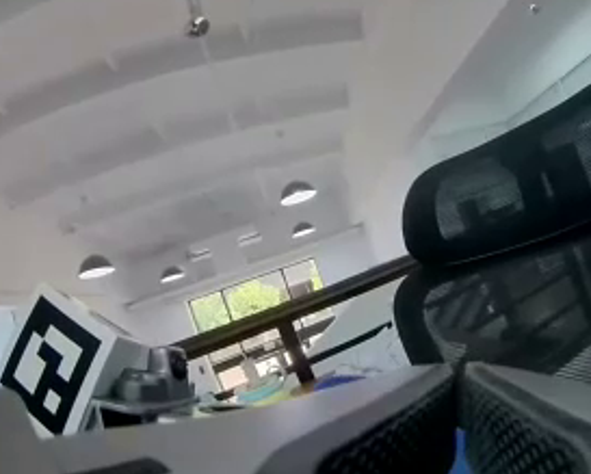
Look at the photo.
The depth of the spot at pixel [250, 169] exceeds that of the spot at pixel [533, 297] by 18.4 feet.
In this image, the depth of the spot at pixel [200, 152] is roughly 16.9 feet.
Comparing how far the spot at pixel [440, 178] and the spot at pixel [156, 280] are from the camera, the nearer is the spot at pixel [440, 178].
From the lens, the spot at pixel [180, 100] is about 13.7 feet away.
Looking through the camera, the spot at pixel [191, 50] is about 11.7 feet away.
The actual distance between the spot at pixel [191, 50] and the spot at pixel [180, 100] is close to 2.4 feet.
